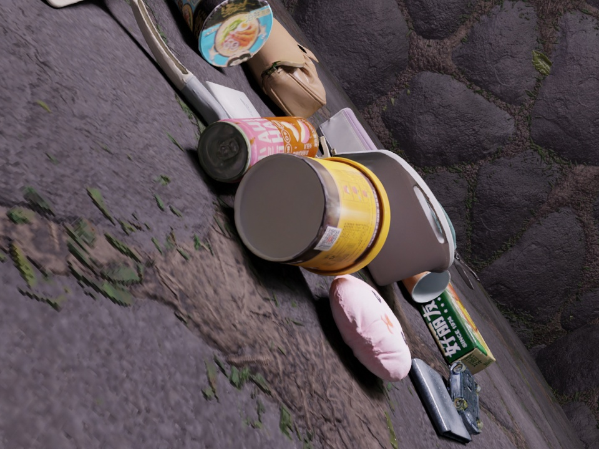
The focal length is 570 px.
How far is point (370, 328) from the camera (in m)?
0.579
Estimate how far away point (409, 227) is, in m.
0.817
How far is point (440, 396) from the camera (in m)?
0.728
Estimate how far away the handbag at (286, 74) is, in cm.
99.2
